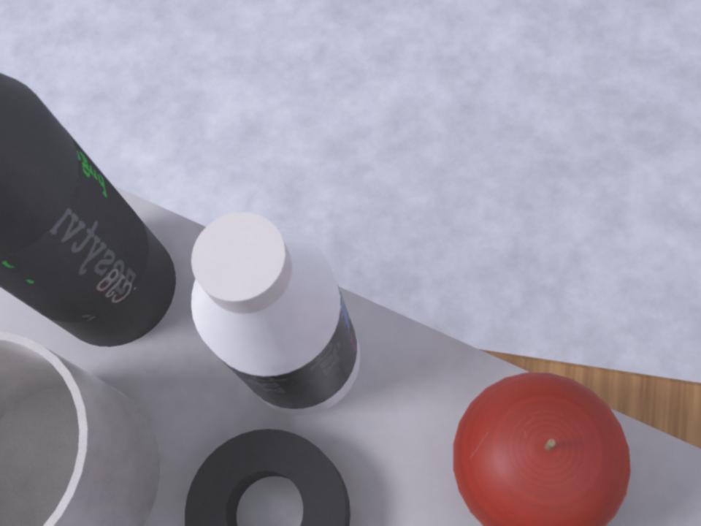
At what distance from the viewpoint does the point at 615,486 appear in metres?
0.303

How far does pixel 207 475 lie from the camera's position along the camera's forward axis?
351 mm

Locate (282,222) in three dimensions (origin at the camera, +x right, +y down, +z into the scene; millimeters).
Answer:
(-110, -65, 1355)

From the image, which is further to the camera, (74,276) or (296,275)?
(74,276)

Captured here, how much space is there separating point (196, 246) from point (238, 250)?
0.54 inches

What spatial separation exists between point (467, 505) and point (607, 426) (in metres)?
0.060

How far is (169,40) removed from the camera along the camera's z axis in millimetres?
1506

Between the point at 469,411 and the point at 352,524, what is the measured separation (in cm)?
7.7

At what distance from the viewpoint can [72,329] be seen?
1.217 ft

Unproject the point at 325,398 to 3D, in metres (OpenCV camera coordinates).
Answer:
(-0.011, 0.057, 0.358)

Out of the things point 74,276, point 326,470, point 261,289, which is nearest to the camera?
point 261,289

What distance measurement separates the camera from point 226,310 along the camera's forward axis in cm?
27.2

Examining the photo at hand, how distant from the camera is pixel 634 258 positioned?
1272 mm

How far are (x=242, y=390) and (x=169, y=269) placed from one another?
0.220ft

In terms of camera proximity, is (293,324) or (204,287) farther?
(293,324)

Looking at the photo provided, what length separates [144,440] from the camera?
0.361 metres

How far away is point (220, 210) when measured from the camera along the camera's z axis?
1375 millimetres

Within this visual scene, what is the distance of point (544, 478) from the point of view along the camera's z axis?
297 millimetres

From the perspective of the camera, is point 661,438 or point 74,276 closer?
point 74,276

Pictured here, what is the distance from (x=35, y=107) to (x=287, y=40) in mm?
1250

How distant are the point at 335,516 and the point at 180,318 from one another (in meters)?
0.121

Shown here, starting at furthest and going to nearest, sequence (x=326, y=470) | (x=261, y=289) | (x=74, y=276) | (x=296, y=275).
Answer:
1. (x=326, y=470)
2. (x=74, y=276)
3. (x=296, y=275)
4. (x=261, y=289)

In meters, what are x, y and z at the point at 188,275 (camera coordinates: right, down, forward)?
(-0.078, 0.006, 0.405)
